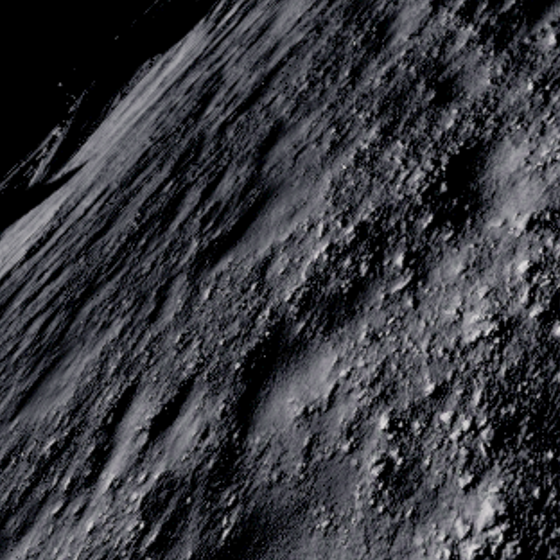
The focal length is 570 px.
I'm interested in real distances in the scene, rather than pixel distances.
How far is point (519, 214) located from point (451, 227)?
0.53 m

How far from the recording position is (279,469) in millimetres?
3812

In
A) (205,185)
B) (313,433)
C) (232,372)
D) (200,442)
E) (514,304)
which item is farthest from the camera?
(205,185)

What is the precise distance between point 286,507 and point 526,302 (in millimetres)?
1873

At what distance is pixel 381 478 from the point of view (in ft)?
10.4

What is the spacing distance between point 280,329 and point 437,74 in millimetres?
3078

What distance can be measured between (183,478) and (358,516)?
181 cm

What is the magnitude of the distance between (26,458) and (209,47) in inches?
631

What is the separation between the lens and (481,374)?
310 centimetres

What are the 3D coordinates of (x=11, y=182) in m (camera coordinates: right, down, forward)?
(-23.67, -8.80, 51.71)

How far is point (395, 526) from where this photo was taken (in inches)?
115

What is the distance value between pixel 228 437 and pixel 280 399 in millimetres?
531

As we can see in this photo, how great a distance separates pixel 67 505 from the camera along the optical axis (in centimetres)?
569

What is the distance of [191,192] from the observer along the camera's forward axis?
906 centimetres

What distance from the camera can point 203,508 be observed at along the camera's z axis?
412cm

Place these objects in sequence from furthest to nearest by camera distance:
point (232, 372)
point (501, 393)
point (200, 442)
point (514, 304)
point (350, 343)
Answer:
point (232, 372) > point (200, 442) > point (350, 343) > point (514, 304) > point (501, 393)

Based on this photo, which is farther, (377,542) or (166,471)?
(166,471)

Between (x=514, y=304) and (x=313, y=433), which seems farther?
(x=313, y=433)

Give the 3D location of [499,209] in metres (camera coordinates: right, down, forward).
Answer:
(1.49, -0.48, 3.79)

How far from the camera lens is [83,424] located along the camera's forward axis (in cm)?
660

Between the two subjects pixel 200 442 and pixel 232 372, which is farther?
pixel 232 372

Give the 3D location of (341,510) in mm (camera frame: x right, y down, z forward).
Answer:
(350, 1267, 3237)

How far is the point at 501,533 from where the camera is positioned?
2.52 m
